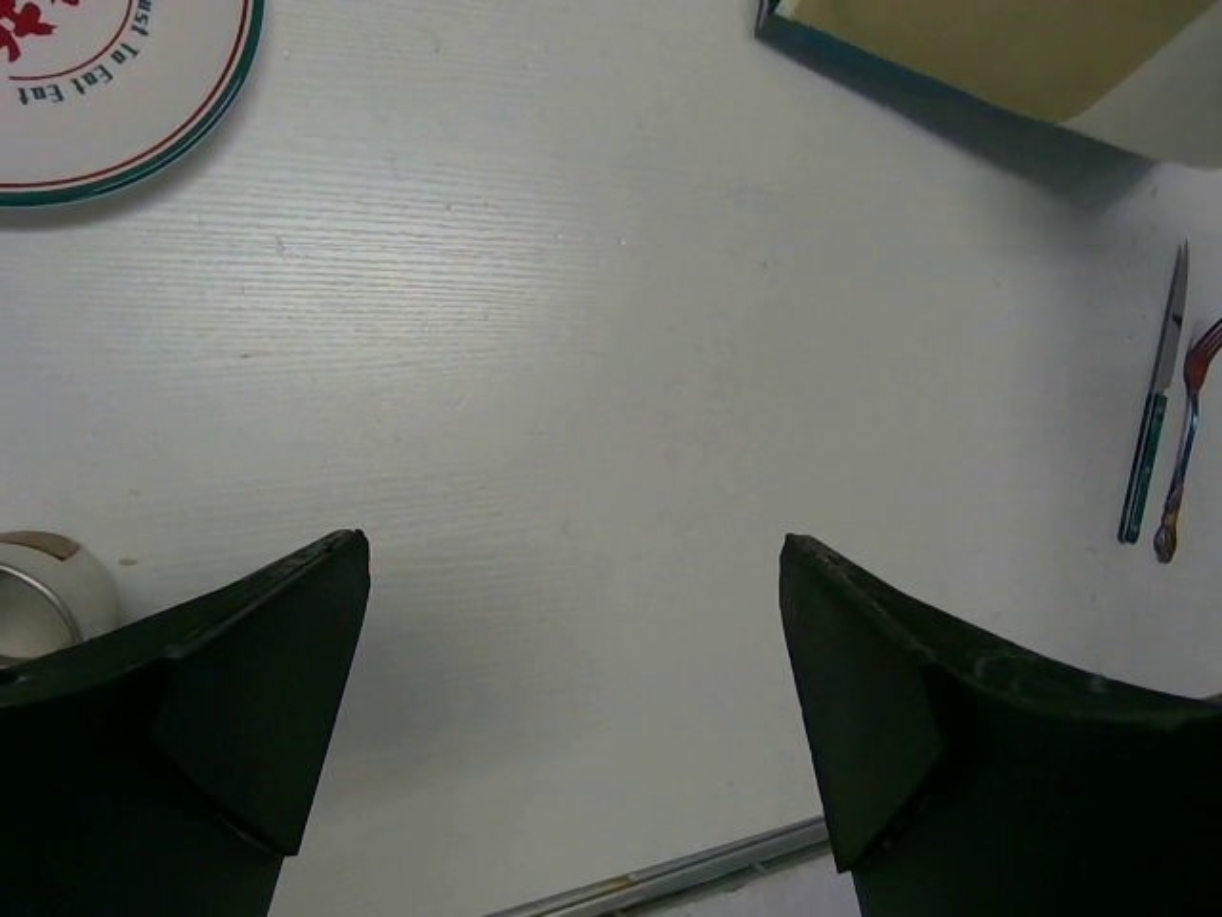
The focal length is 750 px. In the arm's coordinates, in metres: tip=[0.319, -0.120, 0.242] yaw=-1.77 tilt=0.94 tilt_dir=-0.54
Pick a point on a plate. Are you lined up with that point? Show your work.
Plate: at (111, 85)
Where the gripper would land if lowered vertically: (392, 490)
Gap right in the picture ≈ -0.114 m
Gap up in the picture ≈ 0.170 m
Picture right, in the arm's axes = (cos(yaw), sin(yaw)) = (cos(-1.77), sin(-1.77)) = (-0.198, -0.980)
Picture up, in the arm's axes = (-sin(yaw), cos(yaw)) = (0.980, -0.198)
Move = gap right × picture right + gap up × picture up = -0.114 × (-0.198, -0.980) + 0.170 × (0.980, -0.198) = (0.189, 0.078) m
Goal = tip + move = (0.319, -0.120) + (0.189, 0.078) = (0.508, -0.042) m
Distance to move = √(0.189² + 0.078²) = 0.204 m
Lined up (within 0.02 m)? 0.204 ≥ 0.02, so no
